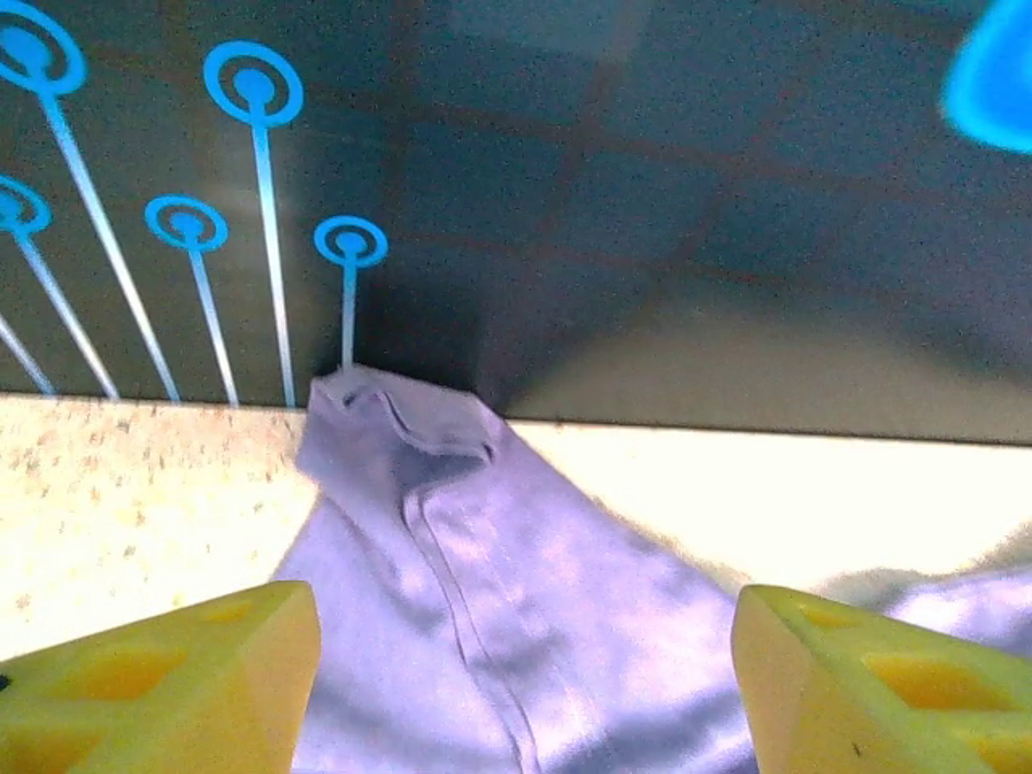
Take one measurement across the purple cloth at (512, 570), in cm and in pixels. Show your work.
Real span ≈ 14.0 cm
Edge pixels: (279, 570), (695, 570)
Span in pixels = 695 - 279 = 416 px
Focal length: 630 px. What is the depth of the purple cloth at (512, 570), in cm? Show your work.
Distance from the camera = focal length * real span / span in pixels = 630 * 14.0 / 416 = 21.2 cm
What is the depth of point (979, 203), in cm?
15.3
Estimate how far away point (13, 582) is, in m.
0.172
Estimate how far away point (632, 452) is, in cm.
24.0
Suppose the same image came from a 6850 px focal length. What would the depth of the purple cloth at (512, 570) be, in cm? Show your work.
Distance from the camera = focal length * real span / span in pixels = 6850 * 14.0 / 416 = 230.5 cm
